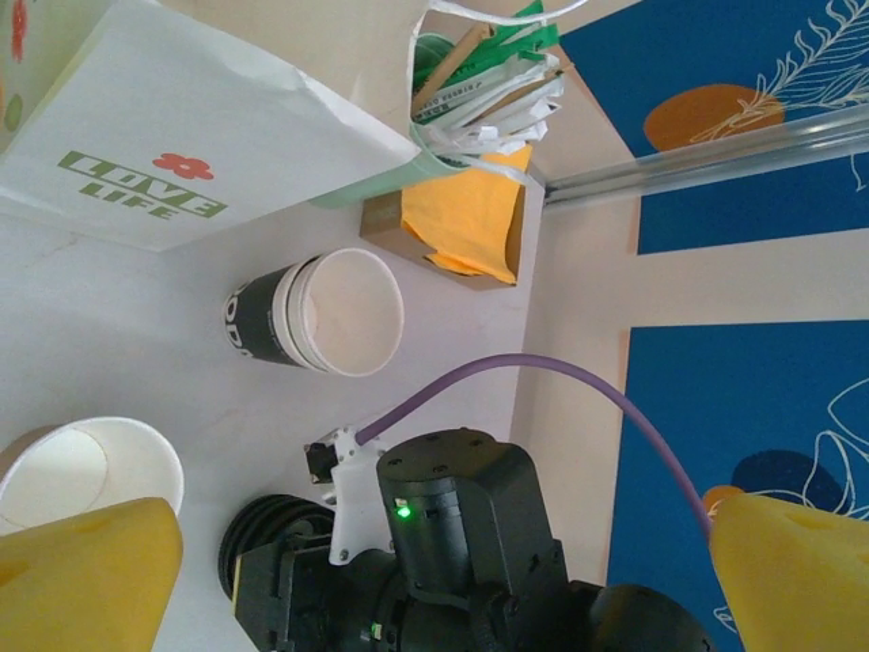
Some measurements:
Report the depth value at the white paper bag at pixel (177, 132). Give it in cm.
21.0 cm
will need to grip the cup at pixel (327, 313), how wide is it
Give it in cm.
7.6 cm
How big is the cup at pixel (327, 313) along its longest side in cm?
13.2 cm
How far is the cup at pixel (327, 313) from me, looking through this camera in cm?
35.0 cm
